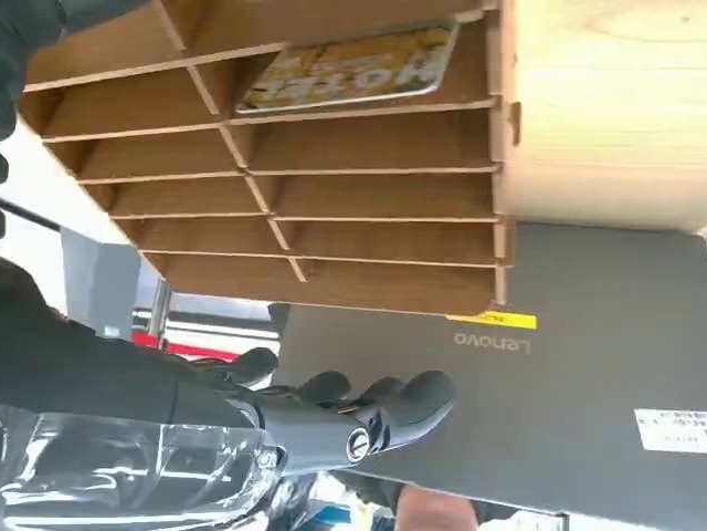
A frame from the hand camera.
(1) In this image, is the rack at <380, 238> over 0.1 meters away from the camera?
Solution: yes
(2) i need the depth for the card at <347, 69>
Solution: 0.119 meters
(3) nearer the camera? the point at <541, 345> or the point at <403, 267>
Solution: the point at <403, 267>
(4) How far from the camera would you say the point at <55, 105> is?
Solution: 0.202 meters
